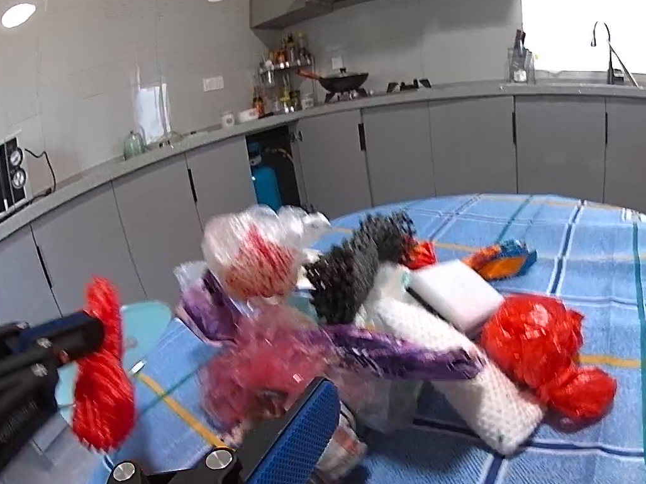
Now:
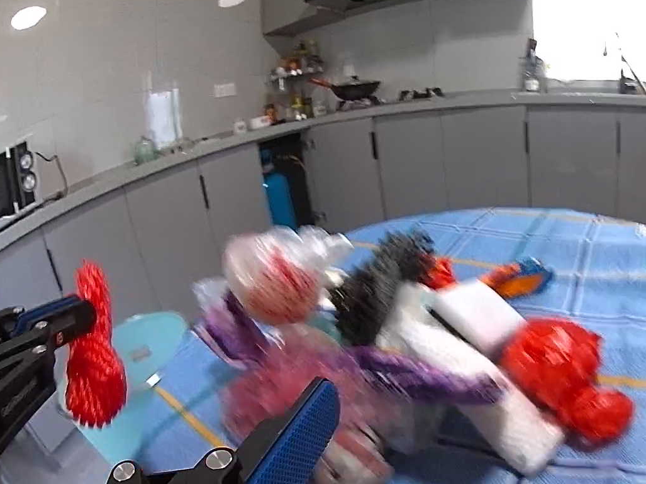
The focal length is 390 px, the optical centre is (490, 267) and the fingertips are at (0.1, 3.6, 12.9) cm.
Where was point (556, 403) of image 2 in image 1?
[535, 382]
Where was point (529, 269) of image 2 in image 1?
[511, 250]
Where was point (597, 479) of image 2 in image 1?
[578, 459]
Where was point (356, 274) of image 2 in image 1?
[333, 252]
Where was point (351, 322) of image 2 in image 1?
[328, 299]
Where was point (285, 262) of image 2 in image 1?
[262, 240]
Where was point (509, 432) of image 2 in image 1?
[486, 410]
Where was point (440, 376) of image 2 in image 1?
[417, 353]
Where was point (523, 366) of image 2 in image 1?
[502, 344]
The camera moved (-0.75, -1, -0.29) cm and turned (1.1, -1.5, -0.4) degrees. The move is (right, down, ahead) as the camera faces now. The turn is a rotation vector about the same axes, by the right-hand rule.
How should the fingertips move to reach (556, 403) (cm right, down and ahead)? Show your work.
Same point in image 1: (535, 382)
Lens distortion: too large to triangulate
Depth by eye: about 20.8 cm
Right of the camera: about 3.7 cm
Down from the camera: about 7.7 cm
From the fingertips = (right, down, depth) - fingertips = (3.7, 7.7, 20.8) - (0.1, 3.6, 12.9) = (3.6, 4.1, 7.9) cm
Between the fingers? no
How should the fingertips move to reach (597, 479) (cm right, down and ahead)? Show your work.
Same point in image 1: (578, 459)
Lens distortion: too large to triangulate
Depth by eye: about 17.6 cm
Right of the camera: about 5.6 cm
Down from the camera: about 11.0 cm
From the fingertips = (right, down, depth) - fingertips = (5.6, 11.0, 17.6) - (0.1, 3.6, 12.9) = (5.5, 7.4, 4.7) cm
Between the fingers? no
